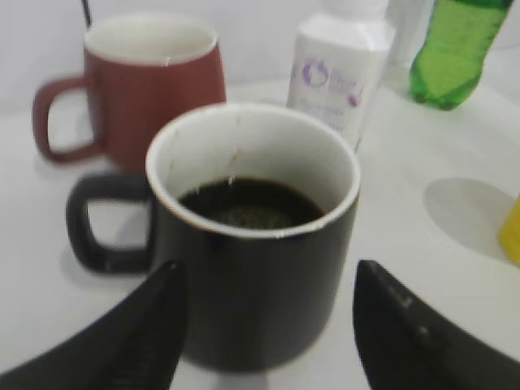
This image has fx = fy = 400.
Give me the in-plane correction for aiming the gripper at the cup at <154, 64>. No need to be exact. Reply in plain English.
Go 6 cm to the left and 6 cm up.
how far do I still have to push forward to be even with the cup at <154, 64>
No need to be exact. Reply in plain English.
Approx. 12 cm.
